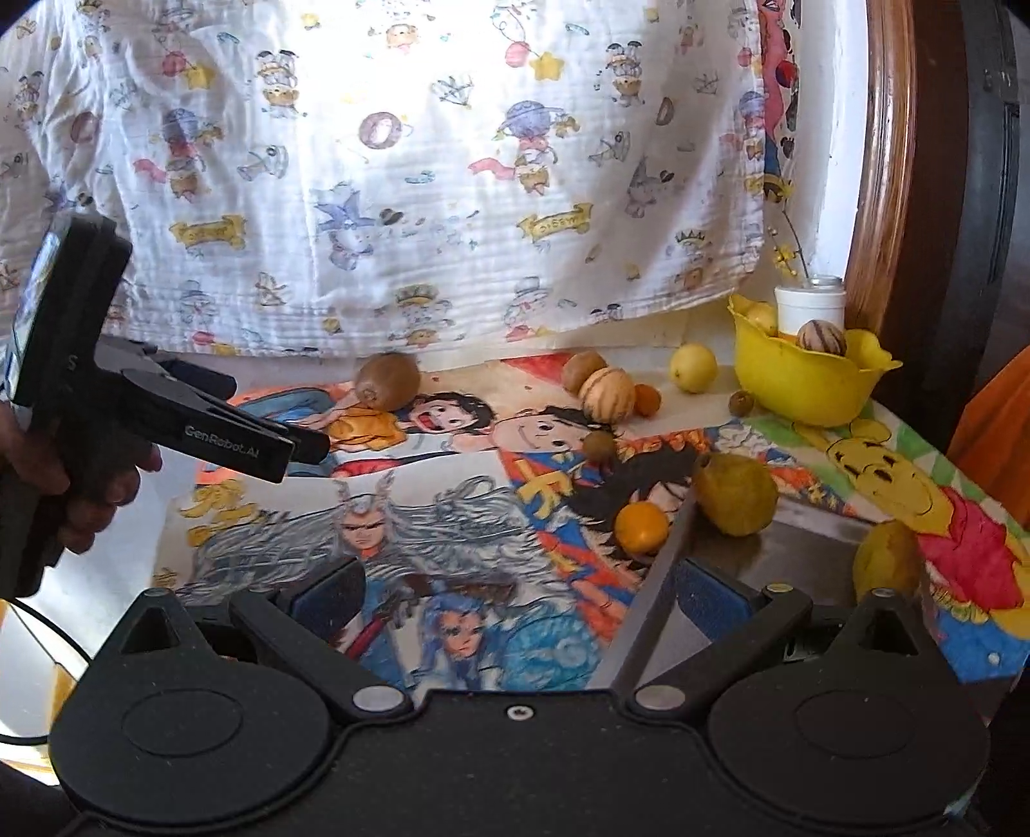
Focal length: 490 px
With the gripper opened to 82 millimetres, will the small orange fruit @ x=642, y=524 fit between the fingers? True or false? True.
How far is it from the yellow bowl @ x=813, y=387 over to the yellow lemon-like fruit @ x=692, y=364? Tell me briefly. Around 136 millimetres.
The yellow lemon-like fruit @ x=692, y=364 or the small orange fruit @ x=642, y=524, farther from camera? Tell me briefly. the yellow lemon-like fruit
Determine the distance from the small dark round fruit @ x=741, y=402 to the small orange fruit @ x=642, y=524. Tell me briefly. Looks like 257 millimetres.
